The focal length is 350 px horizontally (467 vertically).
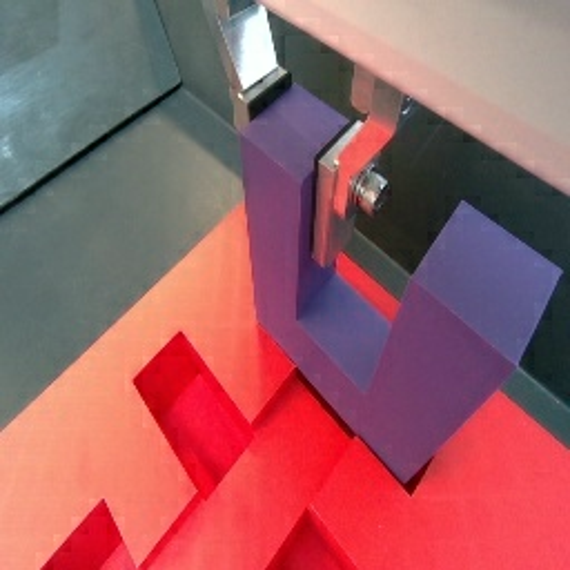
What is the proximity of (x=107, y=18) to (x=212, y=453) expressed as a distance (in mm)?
370

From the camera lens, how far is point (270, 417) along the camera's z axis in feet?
0.606

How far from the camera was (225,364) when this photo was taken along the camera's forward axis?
0.192m

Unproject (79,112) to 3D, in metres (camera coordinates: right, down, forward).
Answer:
(-0.212, -0.137, 0.365)

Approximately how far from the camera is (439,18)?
6.1cm

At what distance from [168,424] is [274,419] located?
0.081 meters

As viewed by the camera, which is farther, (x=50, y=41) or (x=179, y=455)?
(x=50, y=41)

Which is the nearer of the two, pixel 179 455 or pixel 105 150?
pixel 179 455

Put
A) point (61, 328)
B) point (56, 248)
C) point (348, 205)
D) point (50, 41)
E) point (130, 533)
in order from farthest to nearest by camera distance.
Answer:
1. point (50, 41)
2. point (56, 248)
3. point (61, 328)
4. point (130, 533)
5. point (348, 205)

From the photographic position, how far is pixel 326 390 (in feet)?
0.584

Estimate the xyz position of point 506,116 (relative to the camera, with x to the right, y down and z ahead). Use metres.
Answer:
(0.040, -0.022, 0.061)

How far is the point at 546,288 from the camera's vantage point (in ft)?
0.318

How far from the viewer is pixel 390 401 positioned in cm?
14.0

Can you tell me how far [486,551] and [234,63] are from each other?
0.178 meters

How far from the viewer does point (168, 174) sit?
0.346 metres

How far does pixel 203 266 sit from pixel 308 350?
8.7 centimetres

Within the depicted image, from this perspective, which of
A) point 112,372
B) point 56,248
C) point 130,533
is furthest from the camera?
point 56,248

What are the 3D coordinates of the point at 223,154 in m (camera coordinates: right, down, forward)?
(-0.056, -0.099, 0.354)

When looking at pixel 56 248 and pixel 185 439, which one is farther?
pixel 56 248

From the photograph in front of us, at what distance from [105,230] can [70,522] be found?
0.680 ft

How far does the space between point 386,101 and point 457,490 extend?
13.3cm

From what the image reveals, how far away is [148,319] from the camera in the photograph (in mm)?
208

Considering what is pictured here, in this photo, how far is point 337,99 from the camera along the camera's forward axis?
0.266 meters
